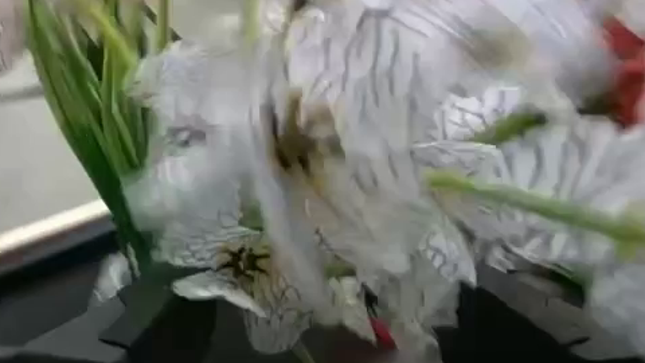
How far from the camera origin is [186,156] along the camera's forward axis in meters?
0.076

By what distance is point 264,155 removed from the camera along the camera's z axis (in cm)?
7.3

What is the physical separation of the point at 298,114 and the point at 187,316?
0.042 m

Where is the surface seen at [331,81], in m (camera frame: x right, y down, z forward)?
(0.001, -0.016, 0.070)

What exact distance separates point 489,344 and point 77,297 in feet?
1.084

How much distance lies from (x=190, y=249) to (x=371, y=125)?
0.041 meters

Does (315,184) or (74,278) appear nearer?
(315,184)

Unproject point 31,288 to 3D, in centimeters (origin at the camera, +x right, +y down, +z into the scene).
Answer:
(-22.2, 8.2, 31.1)

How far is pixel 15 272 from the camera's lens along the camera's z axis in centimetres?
31.2

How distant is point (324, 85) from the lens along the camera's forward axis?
0.231 feet

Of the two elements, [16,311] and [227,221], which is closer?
[227,221]

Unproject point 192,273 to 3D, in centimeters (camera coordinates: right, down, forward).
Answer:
(-2.5, 1.8, 8.1)

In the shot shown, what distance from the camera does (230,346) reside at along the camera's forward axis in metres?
0.335

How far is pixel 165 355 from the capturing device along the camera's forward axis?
6.8 centimetres

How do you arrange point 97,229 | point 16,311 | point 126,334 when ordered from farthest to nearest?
point 97,229 > point 16,311 > point 126,334

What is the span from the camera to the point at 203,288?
0.078 meters

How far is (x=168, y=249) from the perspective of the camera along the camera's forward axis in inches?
3.21

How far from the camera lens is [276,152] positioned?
0.240ft

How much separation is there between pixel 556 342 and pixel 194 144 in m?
0.064

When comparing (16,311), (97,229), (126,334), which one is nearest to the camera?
(126,334)

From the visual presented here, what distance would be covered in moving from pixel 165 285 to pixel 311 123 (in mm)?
39

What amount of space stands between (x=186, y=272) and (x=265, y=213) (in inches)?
0.80

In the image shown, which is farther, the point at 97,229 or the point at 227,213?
the point at 97,229
